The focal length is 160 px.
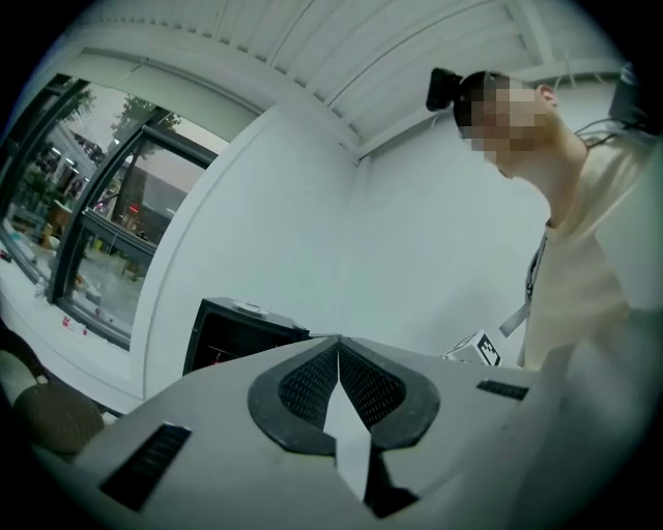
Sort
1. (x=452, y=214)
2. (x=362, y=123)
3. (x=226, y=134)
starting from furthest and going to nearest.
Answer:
1. (x=362, y=123)
2. (x=226, y=134)
3. (x=452, y=214)

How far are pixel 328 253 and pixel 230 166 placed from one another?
879 mm

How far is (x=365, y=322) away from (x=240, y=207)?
0.95 metres

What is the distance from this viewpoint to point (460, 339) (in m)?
0.45

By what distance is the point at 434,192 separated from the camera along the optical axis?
0.78m

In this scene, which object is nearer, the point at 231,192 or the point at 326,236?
the point at 231,192

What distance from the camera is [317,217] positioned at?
111.8 cm

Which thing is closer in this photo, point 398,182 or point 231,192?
point 231,192

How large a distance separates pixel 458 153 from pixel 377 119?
0.88m

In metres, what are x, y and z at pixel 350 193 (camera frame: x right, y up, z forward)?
(0.157, 0.636, 1.359)

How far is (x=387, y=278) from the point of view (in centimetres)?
80.2

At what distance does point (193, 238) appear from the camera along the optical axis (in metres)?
0.64

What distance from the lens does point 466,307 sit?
0.48 metres

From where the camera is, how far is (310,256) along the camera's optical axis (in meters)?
1.05

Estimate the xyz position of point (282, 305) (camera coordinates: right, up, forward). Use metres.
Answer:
(-0.312, -0.267, 0.908)

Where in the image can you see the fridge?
(232, 333)

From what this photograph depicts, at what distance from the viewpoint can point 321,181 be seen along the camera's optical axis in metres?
1.17

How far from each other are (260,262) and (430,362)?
3.013ft
